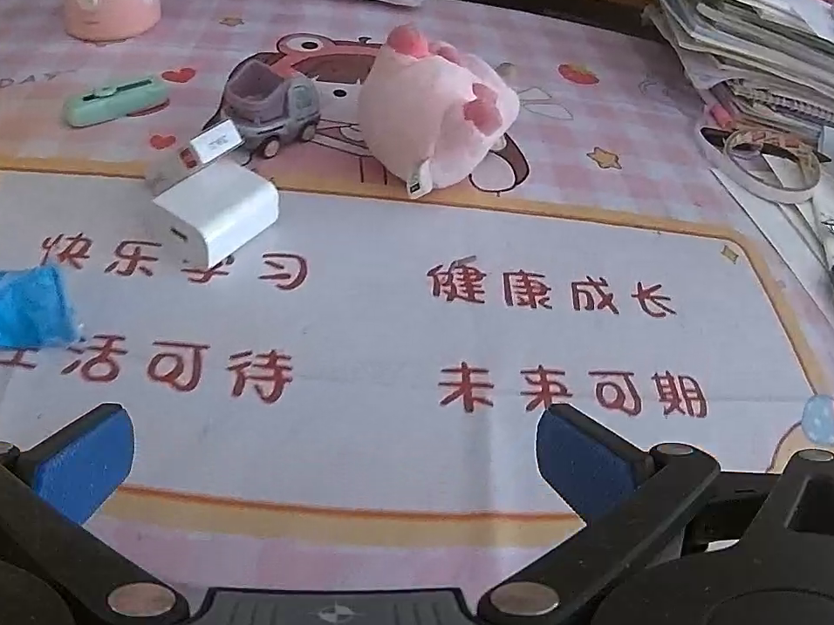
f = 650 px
### Where in the image do you see a green cutter, and how far from the camera (in cm)?
column 115, row 99, 40.0 cm

### Locate the pink plush and estimate the distance from the camera (cm).
column 438, row 108, 33.1 cm

